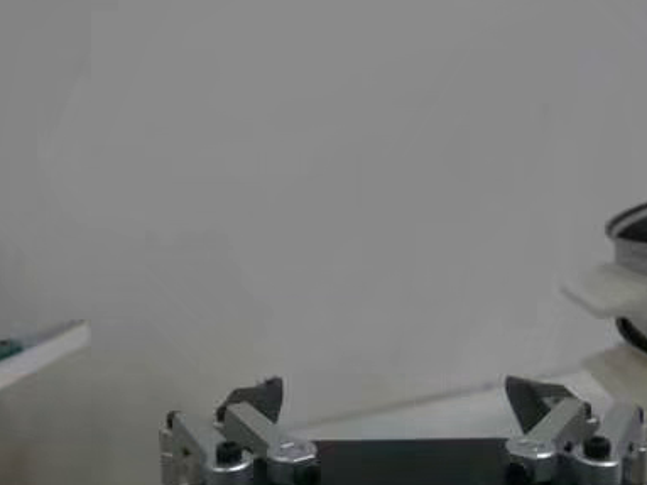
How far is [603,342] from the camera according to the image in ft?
2.192

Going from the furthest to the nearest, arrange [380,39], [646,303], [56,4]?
[56,4]
[380,39]
[646,303]

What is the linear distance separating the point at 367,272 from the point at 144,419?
1.214 feet

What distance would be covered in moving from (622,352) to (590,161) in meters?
0.340

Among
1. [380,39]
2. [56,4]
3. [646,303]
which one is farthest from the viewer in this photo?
[56,4]

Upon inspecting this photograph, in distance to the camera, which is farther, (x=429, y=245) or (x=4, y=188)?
(x=4, y=188)

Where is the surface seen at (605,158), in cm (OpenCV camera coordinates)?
(33.6, -10.1, 63.7)

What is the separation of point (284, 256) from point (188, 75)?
0.250m

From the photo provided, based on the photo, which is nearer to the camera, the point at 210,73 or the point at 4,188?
the point at 210,73

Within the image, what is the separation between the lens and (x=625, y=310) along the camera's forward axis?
0.313 metres

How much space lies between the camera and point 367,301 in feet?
2.310

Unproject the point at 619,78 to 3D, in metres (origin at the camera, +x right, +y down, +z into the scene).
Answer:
(0.344, -0.191, 0.622)

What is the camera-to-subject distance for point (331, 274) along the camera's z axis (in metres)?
0.706

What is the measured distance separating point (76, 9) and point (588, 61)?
618 mm

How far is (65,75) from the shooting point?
720mm

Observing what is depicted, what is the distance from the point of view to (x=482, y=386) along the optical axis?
0.697 meters

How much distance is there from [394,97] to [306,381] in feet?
1.237

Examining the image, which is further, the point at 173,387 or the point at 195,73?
the point at 173,387

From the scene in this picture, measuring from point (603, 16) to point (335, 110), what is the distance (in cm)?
32.8

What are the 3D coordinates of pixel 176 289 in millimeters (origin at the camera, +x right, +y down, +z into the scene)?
(-190, 62, 739)

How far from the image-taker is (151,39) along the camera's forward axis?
698 millimetres

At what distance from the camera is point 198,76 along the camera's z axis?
2.283 feet

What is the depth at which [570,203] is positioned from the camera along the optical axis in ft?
2.135
